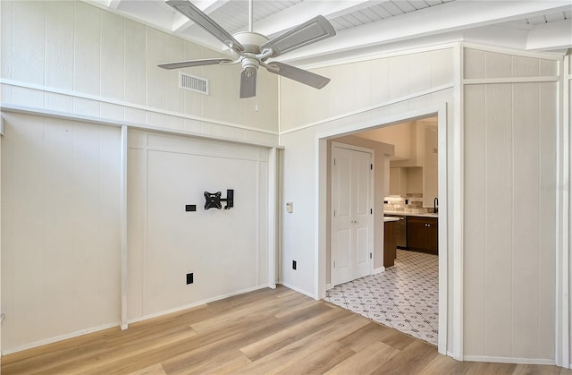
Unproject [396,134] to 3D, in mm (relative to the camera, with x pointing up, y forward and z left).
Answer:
(1201, 6078, -2514)

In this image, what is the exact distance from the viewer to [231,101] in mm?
3645

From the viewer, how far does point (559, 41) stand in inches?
84.4

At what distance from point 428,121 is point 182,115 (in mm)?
6074

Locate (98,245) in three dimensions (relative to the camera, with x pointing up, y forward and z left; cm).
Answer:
(-59, 272, 191)

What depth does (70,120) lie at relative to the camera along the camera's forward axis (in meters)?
2.57

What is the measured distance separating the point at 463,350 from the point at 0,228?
4.09 meters

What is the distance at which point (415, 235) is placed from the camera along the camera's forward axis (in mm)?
6492

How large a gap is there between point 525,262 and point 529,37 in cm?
190

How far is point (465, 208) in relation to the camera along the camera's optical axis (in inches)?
92.4

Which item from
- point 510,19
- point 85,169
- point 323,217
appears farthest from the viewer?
point 323,217

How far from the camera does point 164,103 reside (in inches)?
122

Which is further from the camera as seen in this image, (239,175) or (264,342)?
(239,175)

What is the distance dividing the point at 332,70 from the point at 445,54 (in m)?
1.36

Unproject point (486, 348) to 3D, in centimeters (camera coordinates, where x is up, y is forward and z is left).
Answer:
(-139, 231, -173)

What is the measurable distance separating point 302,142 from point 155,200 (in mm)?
2069

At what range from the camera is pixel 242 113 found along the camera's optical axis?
3748mm

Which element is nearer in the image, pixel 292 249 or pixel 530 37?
pixel 530 37

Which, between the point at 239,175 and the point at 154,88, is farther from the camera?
the point at 239,175

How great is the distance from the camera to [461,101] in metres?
2.33

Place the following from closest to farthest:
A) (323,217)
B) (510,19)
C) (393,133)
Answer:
(510,19) < (323,217) < (393,133)

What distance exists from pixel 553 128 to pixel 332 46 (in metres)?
2.18

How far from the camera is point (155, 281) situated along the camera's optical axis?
3.07m
